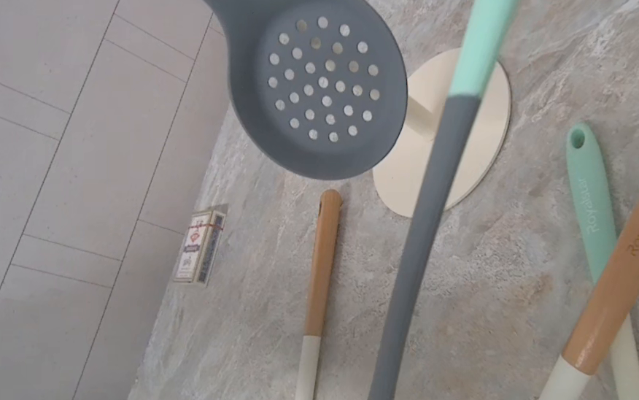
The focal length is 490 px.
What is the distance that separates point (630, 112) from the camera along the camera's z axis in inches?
10.60

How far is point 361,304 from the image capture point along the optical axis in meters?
0.410

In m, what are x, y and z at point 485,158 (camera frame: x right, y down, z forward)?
(0.123, -0.028, 0.345)

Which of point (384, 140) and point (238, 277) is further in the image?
point (238, 277)

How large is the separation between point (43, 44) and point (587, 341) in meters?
0.759

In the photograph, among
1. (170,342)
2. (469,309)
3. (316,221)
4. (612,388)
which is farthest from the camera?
(170,342)

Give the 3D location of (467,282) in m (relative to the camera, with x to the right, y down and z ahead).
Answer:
(0.104, 0.054, 0.330)

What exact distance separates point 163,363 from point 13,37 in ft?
1.437

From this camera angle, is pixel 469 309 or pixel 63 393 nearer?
pixel 469 309

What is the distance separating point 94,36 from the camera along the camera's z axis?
0.770 meters

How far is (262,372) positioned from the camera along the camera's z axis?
0.493 m

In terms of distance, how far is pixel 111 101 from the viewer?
0.783m

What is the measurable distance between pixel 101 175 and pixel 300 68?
1.882ft

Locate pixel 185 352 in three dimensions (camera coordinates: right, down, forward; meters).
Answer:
(-0.152, 0.170, 0.632)

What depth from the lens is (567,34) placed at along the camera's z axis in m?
0.324

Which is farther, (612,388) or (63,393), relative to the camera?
(63,393)

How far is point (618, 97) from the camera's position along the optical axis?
27.8 centimetres

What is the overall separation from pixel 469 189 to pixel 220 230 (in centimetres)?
39.7

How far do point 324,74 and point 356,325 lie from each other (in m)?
0.206

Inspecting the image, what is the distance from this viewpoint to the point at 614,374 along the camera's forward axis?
222 mm

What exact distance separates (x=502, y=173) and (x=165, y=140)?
2.007ft

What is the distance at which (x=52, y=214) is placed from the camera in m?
0.751

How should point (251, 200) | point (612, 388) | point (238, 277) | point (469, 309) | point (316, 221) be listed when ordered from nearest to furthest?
point (612, 388)
point (469, 309)
point (316, 221)
point (238, 277)
point (251, 200)
